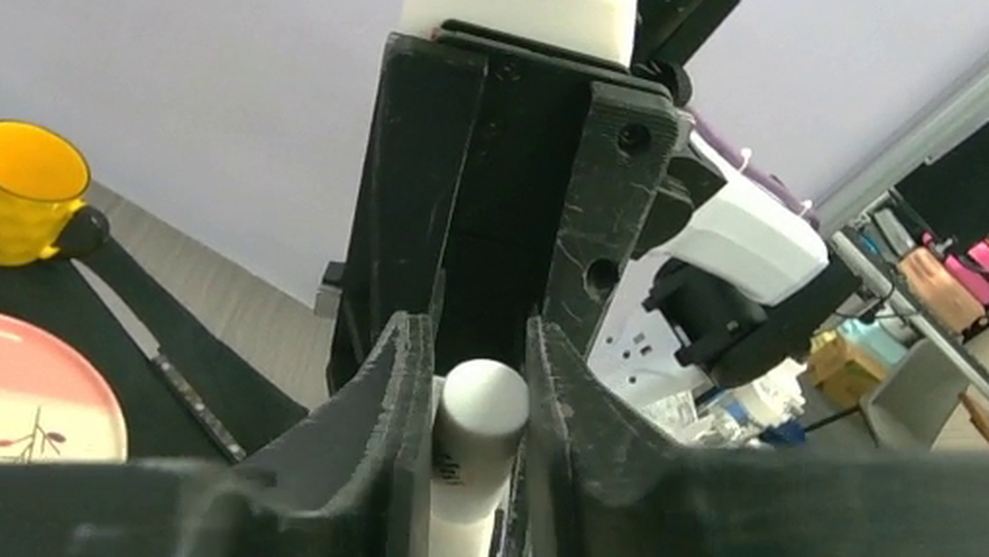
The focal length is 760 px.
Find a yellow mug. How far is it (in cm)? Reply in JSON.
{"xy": [14, 210], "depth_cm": 56.7}
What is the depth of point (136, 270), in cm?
69.2
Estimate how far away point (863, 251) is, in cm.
98.1
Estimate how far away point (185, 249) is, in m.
0.762
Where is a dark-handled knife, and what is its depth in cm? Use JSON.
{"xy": [117, 307], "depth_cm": 65.1}
